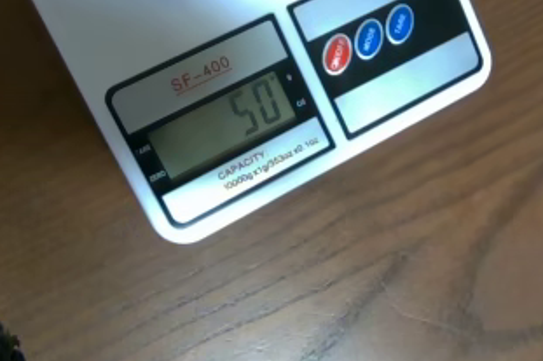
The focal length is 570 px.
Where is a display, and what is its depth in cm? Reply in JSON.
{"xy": [213, 131], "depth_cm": 20.4}
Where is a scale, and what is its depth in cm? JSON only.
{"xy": [268, 39], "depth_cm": 20.7}
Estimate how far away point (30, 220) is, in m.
0.206
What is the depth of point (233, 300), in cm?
22.0
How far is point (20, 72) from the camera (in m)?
0.208
